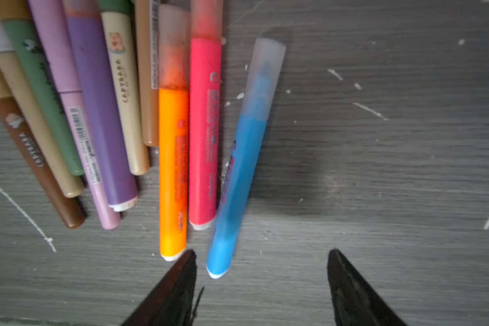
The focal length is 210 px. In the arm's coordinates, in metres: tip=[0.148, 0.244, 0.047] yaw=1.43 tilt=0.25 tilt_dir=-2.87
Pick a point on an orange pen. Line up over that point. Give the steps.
Orange pen: at (172, 171)
Where the gripper would land: (274, 213)
Error right in the image ≈ -0.054 m
Error up in the image ≈ 0.029 m
Image right, in the arm's axes = (cos(yaw), sin(yaw)) = (cos(1.43), sin(1.43)) = (0.140, 0.990)
Image up, in the arm's axes = (-sin(yaw), cos(yaw)) = (-0.990, 0.140)
Move = error right × image right + error up × image up = -0.054 × (0.140, 0.990) + 0.029 × (-0.990, 0.140) = (-0.036, -0.049) m
New position = tip + move = (0.148, 0.244) + (-0.036, -0.049) = (0.112, 0.195) m
Length of the move = √((-0.036)² + (-0.049)²) = 0.061 m
Lined up before the move (within 0.02 m)? 0.061 ≥ 0.02, so no
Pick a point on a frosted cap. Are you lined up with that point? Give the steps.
Frosted cap: at (266, 76)
Where the gripper would land: (274, 213)
Error right in the image ≈ -0.005 m
Error up in the image ≈ 0.075 m
Image right, in the arm's axes = (cos(yaw), sin(yaw)) = (cos(1.43), sin(1.43)) = (0.140, 0.990)
Image up, in the arm's axes = (-sin(yaw), cos(yaw)) = (-0.990, 0.140)
Move = error right × image right + error up × image up = -0.005 × (0.140, 0.990) + 0.075 × (-0.990, 0.140) = (-0.075, 0.006) m
New position = tip + move = (0.148, 0.244) + (-0.075, 0.006) = (0.073, 0.250) m
Length of the move = √((-0.075)² + 0.006²) = 0.075 m
Lined up (within 0.02 m)? 0.075 ≥ 0.02, so no
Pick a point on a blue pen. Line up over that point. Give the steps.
Blue pen: at (241, 161)
Where the gripper would land: (274, 213)
Error right in the image ≈ -0.017 m
Error up in the image ≈ 0.035 m
Image right, in the arm's axes = (cos(yaw), sin(yaw)) = (cos(1.43), sin(1.43)) = (0.140, 0.990)
Image up, in the arm's axes = (-sin(yaw), cos(yaw)) = (-0.990, 0.140)
Move = error right × image right + error up × image up = -0.017 × (0.140, 0.990) + 0.035 × (-0.990, 0.140) = (-0.037, -0.012) m
New position = tip + move = (0.148, 0.244) + (-0.037, -0.012) = (0.111, 0.232) m
Length of the move = √((-0.037)² + (-0.012)²) = 0.039 m
Lined up before the move (within 0.02 m)? 0.039 ≥ 0.02, so no
